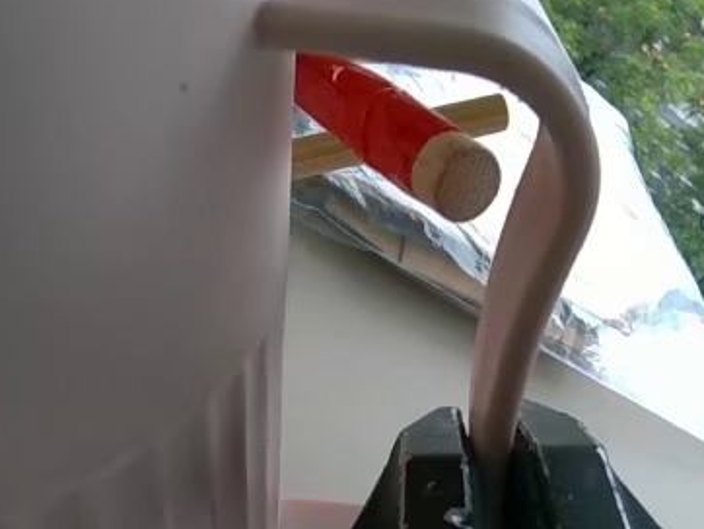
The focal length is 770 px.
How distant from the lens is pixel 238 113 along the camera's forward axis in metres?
0.070

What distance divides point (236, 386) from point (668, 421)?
0.317m

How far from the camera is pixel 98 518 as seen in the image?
7.7cm

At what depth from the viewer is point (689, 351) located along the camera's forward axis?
0.379 m

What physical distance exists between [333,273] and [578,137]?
25.1cm

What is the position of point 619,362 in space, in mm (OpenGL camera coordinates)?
(119, -44, -341)

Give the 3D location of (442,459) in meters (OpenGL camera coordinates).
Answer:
(0.009, -0.019, -0.076)

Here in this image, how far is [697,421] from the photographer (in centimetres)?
35.9

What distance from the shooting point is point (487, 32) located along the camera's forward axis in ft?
0.213

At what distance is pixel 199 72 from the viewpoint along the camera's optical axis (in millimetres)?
65

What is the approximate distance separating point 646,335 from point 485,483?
12.00 inches

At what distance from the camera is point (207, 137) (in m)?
0.068

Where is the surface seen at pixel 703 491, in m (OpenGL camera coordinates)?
(0.161, -0.104, -0.344)

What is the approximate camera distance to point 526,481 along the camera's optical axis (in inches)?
2.95

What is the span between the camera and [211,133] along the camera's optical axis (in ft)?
0.225

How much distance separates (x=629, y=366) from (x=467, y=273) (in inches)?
3.54
